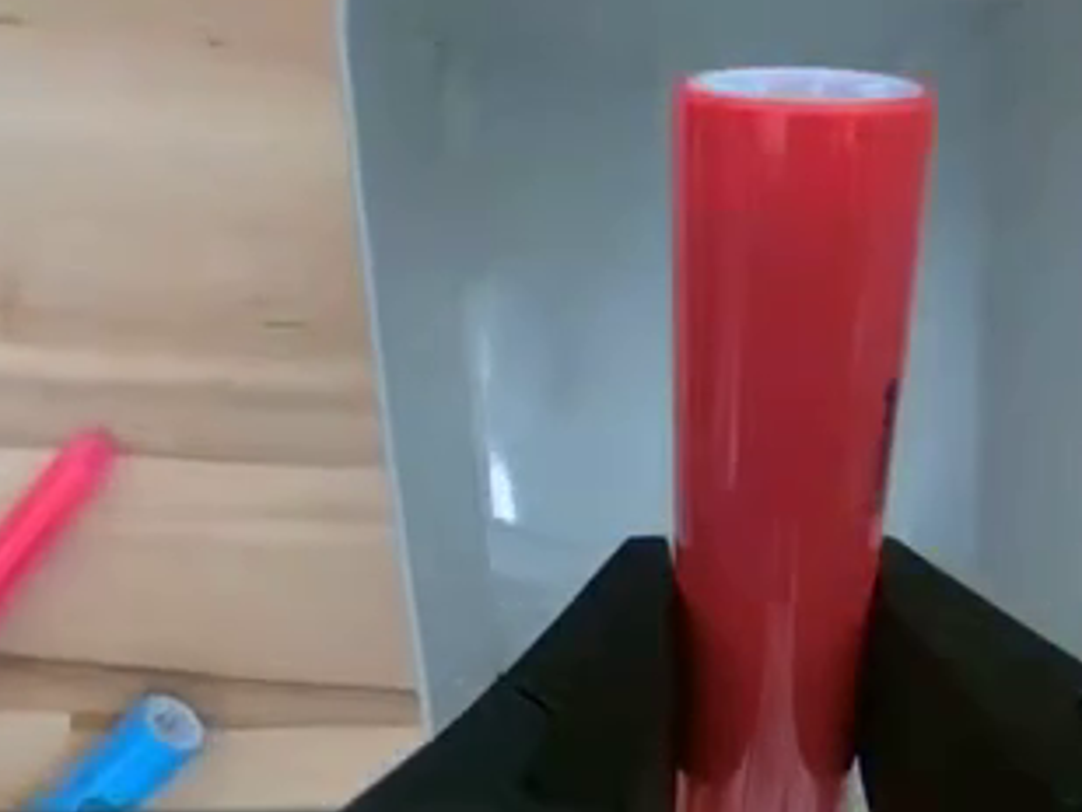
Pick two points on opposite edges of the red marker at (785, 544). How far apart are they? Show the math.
Real size ≈ 1.5 cm
Endpoints: (679, 544), (882, 544)
Size in the image = 882 − 679 = 203 px
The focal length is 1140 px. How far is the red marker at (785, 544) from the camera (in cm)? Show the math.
Distance from the camera = focal length × real size ÷ size in the image = 1140 × 1.5 ÷ 203 = 8.4 cm
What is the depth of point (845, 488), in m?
0.082
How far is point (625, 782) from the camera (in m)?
0.062
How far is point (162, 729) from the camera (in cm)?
27.1
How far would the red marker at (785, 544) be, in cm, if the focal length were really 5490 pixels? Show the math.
Distance from the camera = focal length × real size ÷ size in the image = 5490 × 1.5 ÷ 203 = 40.6 cm
